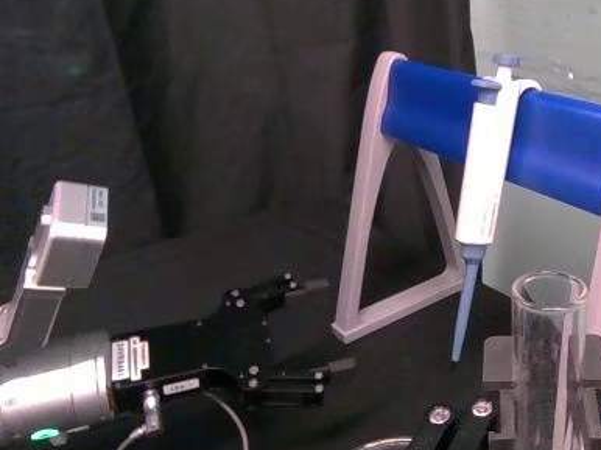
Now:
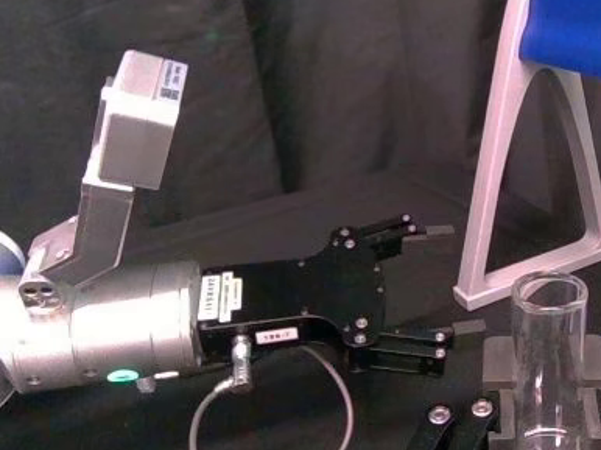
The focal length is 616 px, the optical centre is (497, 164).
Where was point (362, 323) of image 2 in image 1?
[254, 370]
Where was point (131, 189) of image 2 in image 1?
[63, 289]
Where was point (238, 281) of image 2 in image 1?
[145, 343]
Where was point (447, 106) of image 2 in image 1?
[323, 149]
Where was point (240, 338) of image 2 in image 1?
[150, 392]
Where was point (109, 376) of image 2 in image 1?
[33, 435]
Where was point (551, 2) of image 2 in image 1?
[405, 92]
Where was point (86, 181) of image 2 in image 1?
[25, 286]
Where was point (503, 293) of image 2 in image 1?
[375, 326]
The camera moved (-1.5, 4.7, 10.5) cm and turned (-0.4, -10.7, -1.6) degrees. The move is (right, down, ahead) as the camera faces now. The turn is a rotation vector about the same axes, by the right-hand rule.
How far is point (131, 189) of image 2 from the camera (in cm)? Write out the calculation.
Match in image 1: (63, 289)
Lens distortion: small
Without the rotation = (63, 289) rotated by (0.4, 10.7, 1.6) degrees = (214, 263)
Shift in x = 214 - 131 = 83 px
Pixels from centre = 214 - 497 = -283 px
Depth = (focal length × move right - pixels from centre × move ahead) / shift = (616 × (-1.5) - (-283) × 10.5) / 83 = (-924 - (-2971.5)) / 83 = 2047.5 / 83 = 24.7 cm
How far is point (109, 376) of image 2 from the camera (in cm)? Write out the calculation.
Match in image 1: (33, 435)
Lens distortion: small
Without the rotation = (33, 435) rotated by (0.4, 10.7, 1.6) degrees = (187, 390)
Shift in x = 187 - 109 = 78 px
Pixels from centre = 187 - 497 = -310 px
Depth = (focal length × move right - pixels from centre × move ahead) / shift = (616 × (-1.5) - (-310) × 10.5) / 78 = (-924 - (-3255)) / 78 = 2331 / 78 = 29.9 cm
